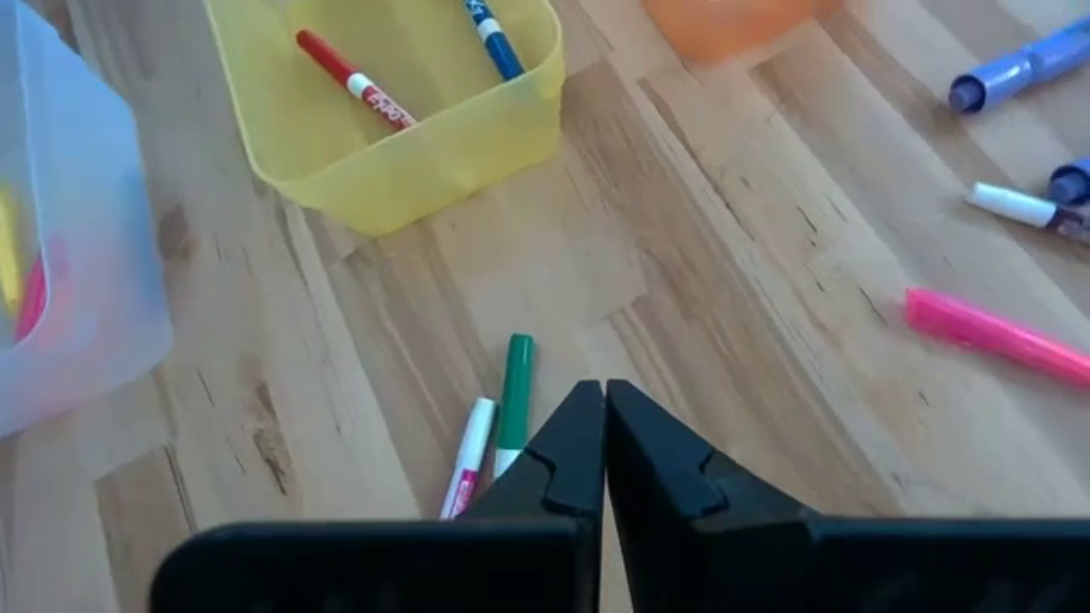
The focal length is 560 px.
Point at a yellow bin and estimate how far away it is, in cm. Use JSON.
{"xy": [372, 176], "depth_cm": 21.2}
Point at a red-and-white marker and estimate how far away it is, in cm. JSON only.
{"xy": [343, 70], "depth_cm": 28.0}
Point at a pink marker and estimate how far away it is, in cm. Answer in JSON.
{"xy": [940, 315], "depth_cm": 21.4}
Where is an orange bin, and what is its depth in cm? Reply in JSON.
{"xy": [712, 28], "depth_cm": 26.0}
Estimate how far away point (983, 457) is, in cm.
20.2
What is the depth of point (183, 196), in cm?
28.5
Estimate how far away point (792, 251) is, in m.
0.23
